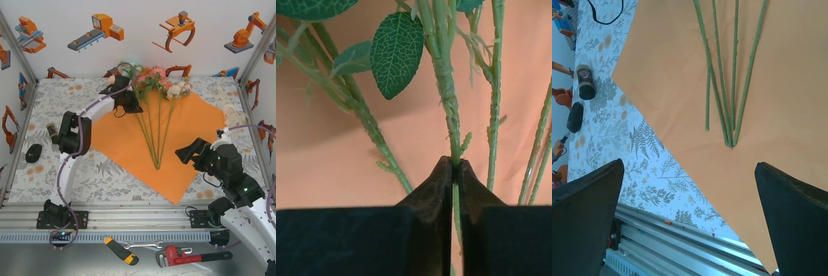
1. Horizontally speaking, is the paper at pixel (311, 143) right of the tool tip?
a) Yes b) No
b)
